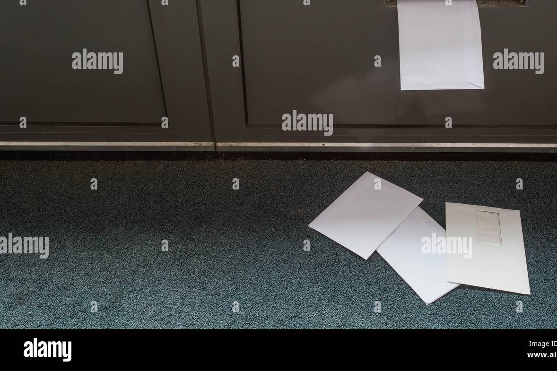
What depth does the camera see the white envelope on carpet seen at column 366, row 213 at? A rough figure will do. Write numbers in words.
Answer:
Five feet.
Work out how far the spot at column 447, row 164 is from the camera's viewpoint. A rough figure will do. Write numbers in words.
Answer:
Six feet.
What is the depth value of the spot at column 432, row 3? A rough figure will do. Write numbers in words.
Answer:
Five feet.
